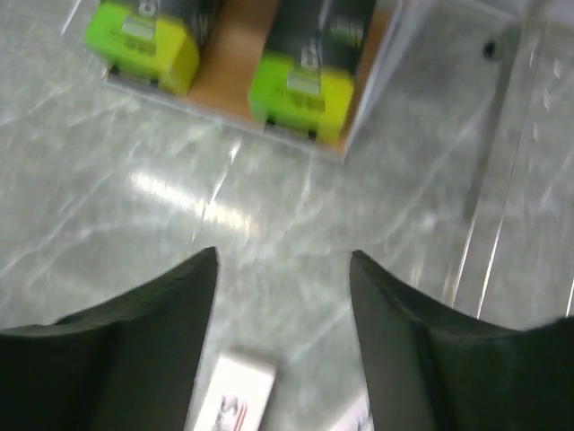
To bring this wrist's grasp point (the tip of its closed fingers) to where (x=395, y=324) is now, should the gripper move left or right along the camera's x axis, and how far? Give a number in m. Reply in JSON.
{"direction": "right", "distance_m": 0.028}

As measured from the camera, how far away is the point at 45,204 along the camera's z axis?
393 millimetres

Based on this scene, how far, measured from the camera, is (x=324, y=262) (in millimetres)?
384

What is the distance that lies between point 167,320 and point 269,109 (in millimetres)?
285

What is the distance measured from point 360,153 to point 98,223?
304 millimetres

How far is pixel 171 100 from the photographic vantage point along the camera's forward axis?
0.40 meters

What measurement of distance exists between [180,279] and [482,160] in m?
0.40

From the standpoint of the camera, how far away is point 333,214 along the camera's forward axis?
1.289 feet

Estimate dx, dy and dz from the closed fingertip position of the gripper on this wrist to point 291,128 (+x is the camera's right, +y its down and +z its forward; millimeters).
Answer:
(3, -105, 213)

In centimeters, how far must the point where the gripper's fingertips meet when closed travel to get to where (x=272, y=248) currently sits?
23.9

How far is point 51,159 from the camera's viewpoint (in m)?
0.40

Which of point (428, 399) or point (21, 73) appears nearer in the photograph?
point (428, 399)

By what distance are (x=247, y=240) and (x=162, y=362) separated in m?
0.30

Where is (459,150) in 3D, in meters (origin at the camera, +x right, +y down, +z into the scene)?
(0.192, -0.073, 0.405)

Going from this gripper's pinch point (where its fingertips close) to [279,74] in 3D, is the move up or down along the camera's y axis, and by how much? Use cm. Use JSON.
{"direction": "up", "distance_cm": 15.6}

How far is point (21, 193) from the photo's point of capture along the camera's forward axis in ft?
1.29

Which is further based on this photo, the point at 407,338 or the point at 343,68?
the point at 343,68

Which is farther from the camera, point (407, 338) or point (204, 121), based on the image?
point (204, 121)

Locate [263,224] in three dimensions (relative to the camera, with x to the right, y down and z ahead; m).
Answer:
(-0.034, 0.012, 0.391)

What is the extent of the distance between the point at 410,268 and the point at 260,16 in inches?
13.39

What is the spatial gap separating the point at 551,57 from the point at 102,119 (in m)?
0.54

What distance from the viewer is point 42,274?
0.38m

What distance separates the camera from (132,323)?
0.07 metres

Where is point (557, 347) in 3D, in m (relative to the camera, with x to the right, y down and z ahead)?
(0.026, 0.013, 0.034)

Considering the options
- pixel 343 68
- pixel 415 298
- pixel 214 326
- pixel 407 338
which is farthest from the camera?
pixel 214 326

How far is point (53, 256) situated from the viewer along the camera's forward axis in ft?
1.26

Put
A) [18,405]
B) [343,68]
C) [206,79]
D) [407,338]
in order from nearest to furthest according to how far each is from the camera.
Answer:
[18,405], [407,338], [343,68], [206,79]
